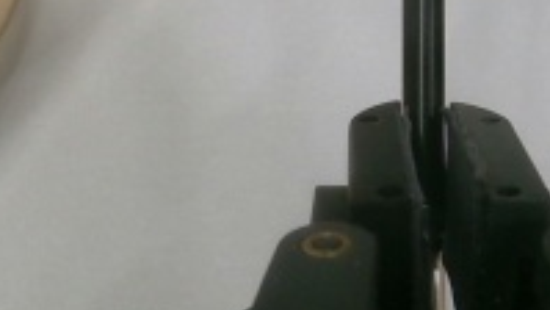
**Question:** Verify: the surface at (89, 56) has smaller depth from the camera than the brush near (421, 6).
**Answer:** no

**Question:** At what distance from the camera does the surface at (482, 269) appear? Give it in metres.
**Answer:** 0.081 metres

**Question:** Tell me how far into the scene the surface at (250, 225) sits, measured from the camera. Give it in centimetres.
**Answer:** 18.5 centimetres

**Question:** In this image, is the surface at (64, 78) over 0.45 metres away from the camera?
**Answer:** no

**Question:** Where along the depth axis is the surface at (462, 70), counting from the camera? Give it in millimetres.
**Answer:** 194 millimetres

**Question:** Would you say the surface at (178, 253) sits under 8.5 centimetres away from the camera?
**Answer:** no

